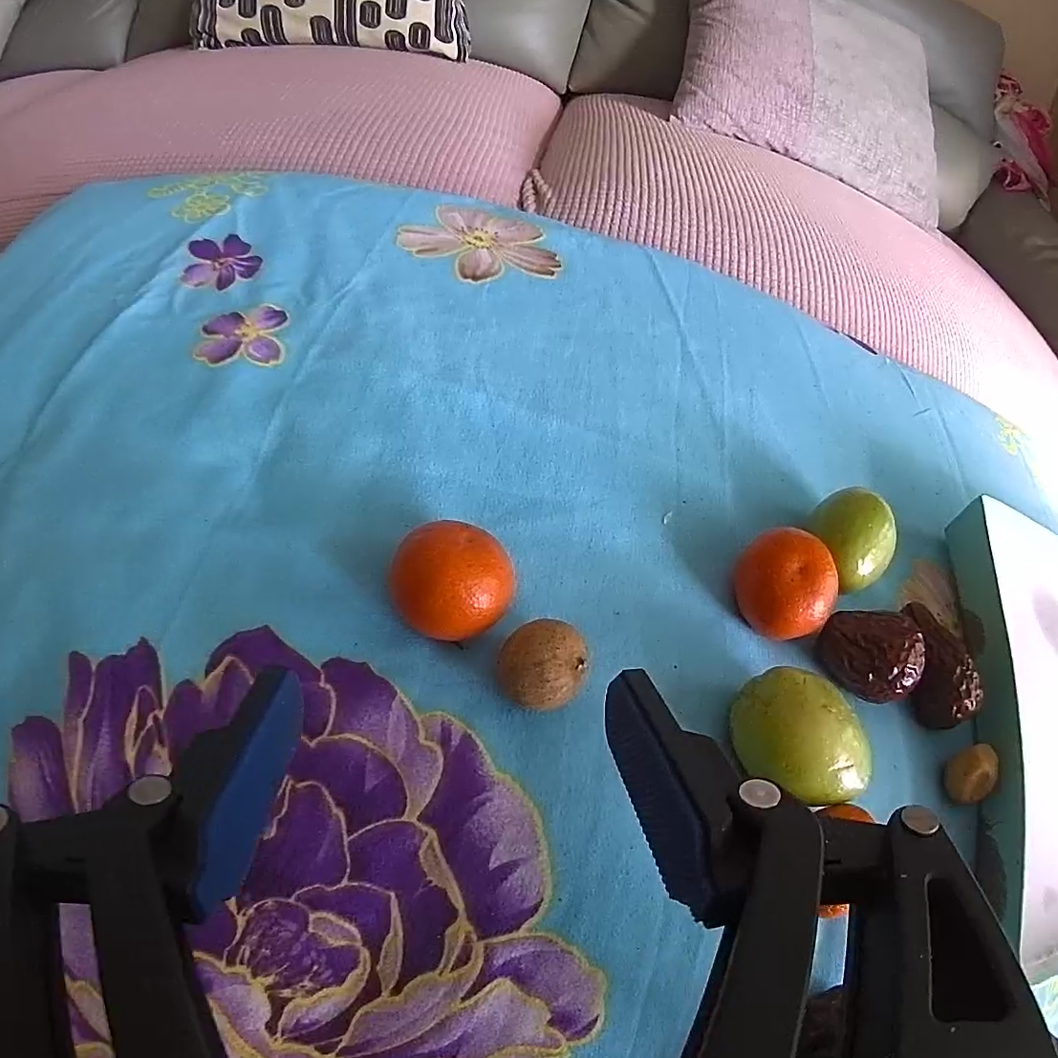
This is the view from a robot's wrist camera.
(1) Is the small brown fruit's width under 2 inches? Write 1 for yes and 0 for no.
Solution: 1
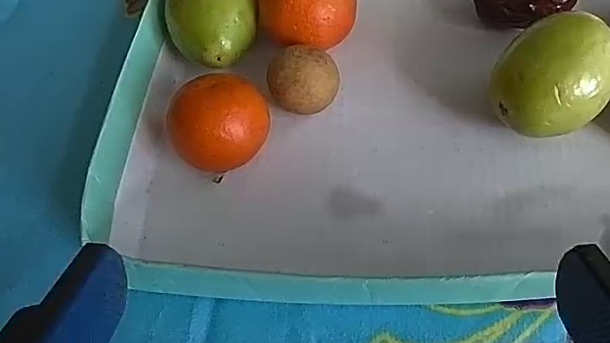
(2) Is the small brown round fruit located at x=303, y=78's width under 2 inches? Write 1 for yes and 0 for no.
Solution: 1
